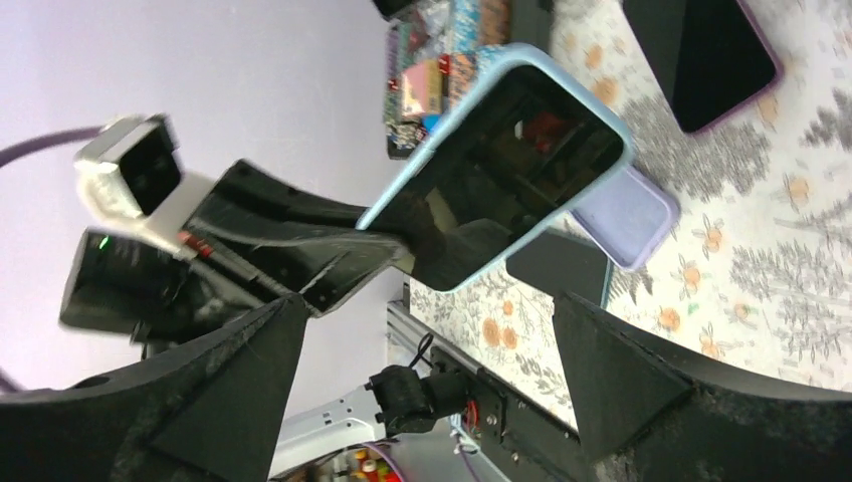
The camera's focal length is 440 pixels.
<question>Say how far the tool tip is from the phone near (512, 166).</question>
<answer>0.084m</answer>
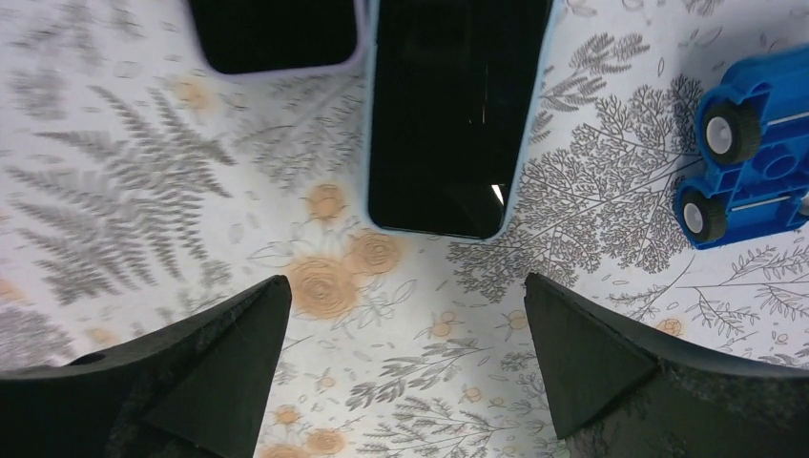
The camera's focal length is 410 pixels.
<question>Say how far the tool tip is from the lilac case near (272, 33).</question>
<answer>0.118m</answer>
